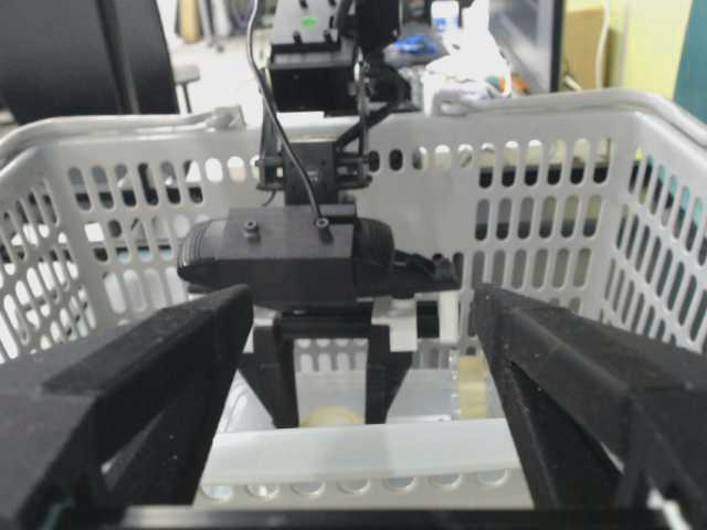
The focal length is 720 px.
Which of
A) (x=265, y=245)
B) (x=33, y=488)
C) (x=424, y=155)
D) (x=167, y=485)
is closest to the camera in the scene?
(x=33, y=488)

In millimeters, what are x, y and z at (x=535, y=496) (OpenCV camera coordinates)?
(32, 37, 122)

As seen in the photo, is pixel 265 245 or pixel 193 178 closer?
pixel 265 245

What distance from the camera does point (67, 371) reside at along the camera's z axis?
9.5 cm

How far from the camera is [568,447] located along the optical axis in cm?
12.1

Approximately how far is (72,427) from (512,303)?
82mm

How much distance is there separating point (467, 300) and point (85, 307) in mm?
261

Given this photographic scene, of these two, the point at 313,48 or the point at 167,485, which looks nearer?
the point at 167,485

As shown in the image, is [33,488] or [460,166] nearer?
[33,488]

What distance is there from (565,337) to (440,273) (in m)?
0.22

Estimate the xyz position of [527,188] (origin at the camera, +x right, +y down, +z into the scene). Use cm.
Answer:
(11.4, -5.6, 45.7)

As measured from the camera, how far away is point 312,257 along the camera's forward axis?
0.28 meters

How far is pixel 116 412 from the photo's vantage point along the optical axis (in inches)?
3.63

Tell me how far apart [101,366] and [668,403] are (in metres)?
0.07

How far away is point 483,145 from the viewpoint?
1.462 feet

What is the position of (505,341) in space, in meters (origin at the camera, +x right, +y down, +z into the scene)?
(0.029, 0.012, 0.135)

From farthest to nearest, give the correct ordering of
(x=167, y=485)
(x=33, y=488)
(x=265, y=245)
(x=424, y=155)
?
(x=424, y=155), (x=265, y=245), (x=167, y=485), (x=33, y=488)

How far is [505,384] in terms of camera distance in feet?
0.45

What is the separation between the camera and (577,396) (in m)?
0.10

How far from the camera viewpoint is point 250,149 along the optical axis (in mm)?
449

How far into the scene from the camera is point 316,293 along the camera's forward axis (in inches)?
11.55

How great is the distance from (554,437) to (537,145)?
36.4 centimetres

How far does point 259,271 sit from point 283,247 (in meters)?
0.01
